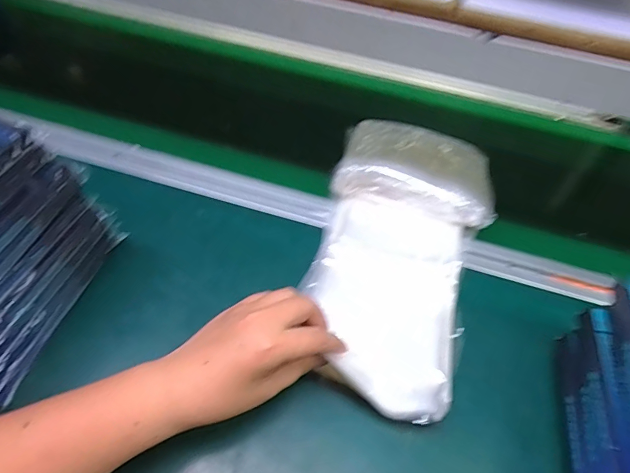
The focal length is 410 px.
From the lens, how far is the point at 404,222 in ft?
1.498

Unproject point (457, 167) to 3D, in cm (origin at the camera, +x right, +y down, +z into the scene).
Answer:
(16.6, -8.0, 48.3)

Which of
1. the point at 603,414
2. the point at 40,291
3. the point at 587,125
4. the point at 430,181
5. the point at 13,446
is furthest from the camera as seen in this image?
the point at 587,125

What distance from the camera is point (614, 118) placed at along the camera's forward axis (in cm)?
64.3

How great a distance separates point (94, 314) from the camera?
0.383m

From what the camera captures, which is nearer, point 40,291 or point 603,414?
point 603,414

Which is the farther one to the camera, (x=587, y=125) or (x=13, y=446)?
(x=587, y=125)

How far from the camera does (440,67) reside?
84.5cm

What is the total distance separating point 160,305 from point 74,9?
0.648 metres

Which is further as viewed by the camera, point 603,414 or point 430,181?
point 430,181

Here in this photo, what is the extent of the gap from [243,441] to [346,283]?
161 millimetres

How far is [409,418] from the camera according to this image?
317 mm

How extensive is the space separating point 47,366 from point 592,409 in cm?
43.5

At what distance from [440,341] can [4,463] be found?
1.044 ft

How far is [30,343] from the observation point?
0.332m

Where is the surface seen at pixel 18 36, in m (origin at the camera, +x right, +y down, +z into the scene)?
(-0.503, -0.340, 0.702)

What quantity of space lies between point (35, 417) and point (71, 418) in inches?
0.87

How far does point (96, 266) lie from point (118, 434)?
7.09 inches

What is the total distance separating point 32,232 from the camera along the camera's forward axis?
0.313 metres

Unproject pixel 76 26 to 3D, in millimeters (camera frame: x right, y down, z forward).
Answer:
(-443, -391, 768)

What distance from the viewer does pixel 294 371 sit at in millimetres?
312

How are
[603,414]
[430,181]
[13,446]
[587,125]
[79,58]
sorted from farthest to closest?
1. [79,58]
2. [587,125]
3. [430,181]
4. [603,414]
5. [13,446]

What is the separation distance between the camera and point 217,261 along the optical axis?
0.432m
